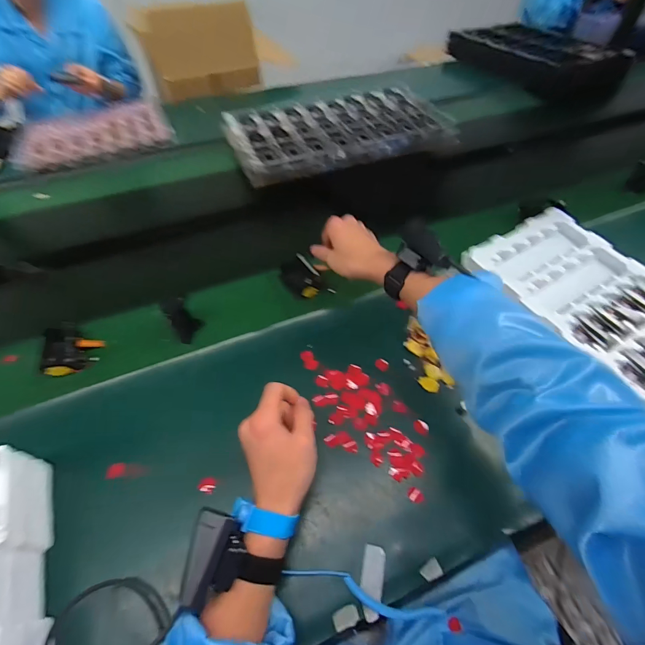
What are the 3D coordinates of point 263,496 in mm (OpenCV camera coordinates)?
(-56, 165, 325)

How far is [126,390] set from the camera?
44.3 cm

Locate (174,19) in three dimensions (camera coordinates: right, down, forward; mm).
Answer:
(-435, -887, 1007)

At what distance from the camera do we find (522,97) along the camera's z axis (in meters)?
1.163

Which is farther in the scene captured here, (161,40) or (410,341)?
(161,40)

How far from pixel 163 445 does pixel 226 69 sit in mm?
1205

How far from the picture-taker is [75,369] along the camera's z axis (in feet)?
1.611

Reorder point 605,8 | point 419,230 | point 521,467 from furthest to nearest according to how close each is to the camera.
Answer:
point 605,8 > point 419,230 > point 521,467

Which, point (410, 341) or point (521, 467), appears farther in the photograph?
point (410, 341)

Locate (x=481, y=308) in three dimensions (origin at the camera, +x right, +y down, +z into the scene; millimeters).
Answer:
(158, -14, 341)

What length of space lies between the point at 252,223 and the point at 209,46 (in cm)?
72.0

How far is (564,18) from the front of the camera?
1.470 meters

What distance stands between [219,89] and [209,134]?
0.676ft

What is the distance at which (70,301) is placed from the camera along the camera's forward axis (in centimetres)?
65.1

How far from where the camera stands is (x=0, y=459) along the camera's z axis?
340mm

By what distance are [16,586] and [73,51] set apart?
4.615 ft

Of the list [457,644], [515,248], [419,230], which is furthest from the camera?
[515,248]

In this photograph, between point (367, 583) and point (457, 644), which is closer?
point (367, 583)

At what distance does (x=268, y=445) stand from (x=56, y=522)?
0.273m

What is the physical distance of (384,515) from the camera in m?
0.386

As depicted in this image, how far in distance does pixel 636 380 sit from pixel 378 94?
35.93 inches

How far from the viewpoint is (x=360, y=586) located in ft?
1.152

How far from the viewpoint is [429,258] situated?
396 mm
